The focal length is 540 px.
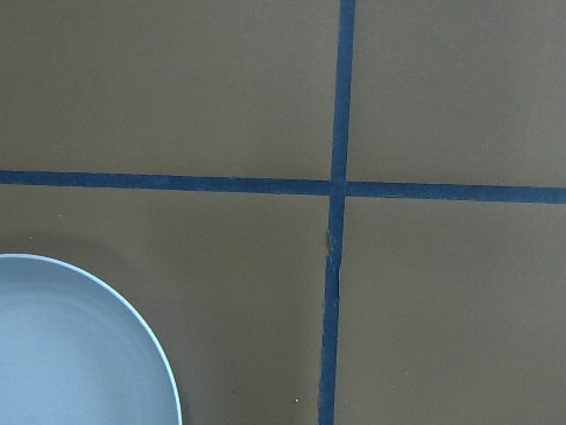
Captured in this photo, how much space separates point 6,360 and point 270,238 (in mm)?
205

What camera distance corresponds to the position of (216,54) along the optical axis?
377mm

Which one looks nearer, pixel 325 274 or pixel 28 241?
pixel 325 274

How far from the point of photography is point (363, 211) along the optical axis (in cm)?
35.7

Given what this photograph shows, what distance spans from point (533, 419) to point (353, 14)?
0.29m

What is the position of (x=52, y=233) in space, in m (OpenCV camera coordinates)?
(-0.163, 0.015, 0.385)

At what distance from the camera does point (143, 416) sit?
0.36 metres

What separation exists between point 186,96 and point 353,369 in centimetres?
21.8

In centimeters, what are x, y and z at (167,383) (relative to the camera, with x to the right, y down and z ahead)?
(-7.6, 11.2, 34.9)

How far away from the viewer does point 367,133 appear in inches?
14.16

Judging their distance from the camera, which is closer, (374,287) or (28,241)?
(374,287)

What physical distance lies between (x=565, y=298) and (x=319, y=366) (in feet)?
0.54

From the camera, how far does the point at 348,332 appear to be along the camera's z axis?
1.156 ft

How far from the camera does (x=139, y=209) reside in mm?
377

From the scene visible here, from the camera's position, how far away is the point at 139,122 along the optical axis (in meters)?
0.38

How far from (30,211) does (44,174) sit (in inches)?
1.12

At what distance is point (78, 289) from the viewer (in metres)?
0.36

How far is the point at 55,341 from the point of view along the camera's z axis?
0.37 m

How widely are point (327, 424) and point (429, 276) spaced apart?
0.389 ft

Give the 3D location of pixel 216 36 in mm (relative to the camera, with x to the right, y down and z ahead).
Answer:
(-46, -121, 378)

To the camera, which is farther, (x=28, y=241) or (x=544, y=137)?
(x=28, y=241)
